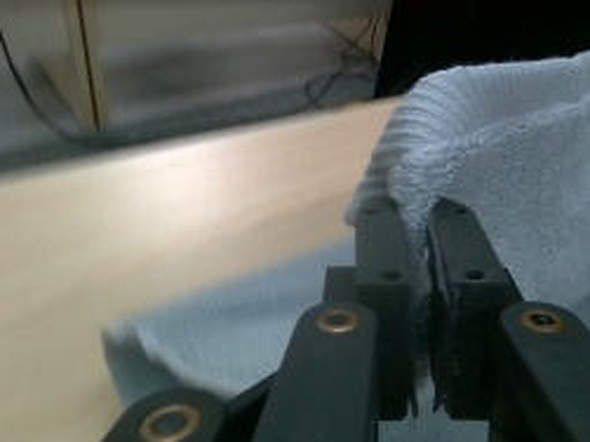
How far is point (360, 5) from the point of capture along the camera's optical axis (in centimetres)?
183.9

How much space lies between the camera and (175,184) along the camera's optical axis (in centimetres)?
39.1

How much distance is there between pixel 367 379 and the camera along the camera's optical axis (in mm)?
61

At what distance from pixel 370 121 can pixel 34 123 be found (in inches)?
51.08

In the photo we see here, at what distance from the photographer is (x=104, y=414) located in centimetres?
26.0

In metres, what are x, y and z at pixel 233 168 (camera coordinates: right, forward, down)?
(-0.047, 0.413, -0.042)

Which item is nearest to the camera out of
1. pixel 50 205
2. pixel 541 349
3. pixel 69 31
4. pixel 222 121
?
pixel 541 349

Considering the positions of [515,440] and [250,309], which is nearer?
[515,440]

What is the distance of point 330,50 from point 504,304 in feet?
7.175

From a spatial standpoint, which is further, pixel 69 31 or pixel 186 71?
pixel 186 71

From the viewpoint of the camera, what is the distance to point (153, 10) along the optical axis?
1.421 metres

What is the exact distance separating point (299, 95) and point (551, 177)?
5.671 feet

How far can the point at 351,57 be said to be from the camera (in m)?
2.119

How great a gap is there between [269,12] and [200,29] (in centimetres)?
23.4

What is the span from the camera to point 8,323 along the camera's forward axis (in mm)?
293

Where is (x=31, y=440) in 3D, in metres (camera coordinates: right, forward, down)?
(-0.117, 0.249, 0.099)

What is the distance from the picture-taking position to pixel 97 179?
38.6cm

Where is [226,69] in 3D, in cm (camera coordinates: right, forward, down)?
(-24.4, 189.6, -55.5)

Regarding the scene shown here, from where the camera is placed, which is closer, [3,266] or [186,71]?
[3,266]

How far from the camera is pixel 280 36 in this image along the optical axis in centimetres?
216.0

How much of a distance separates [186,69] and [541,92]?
181.6 cm

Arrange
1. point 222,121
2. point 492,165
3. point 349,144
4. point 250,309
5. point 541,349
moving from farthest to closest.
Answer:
point 222,121 > point 349,144 > point 250,309 > point 492,165 > point 541,349

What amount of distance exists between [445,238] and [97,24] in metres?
1.465
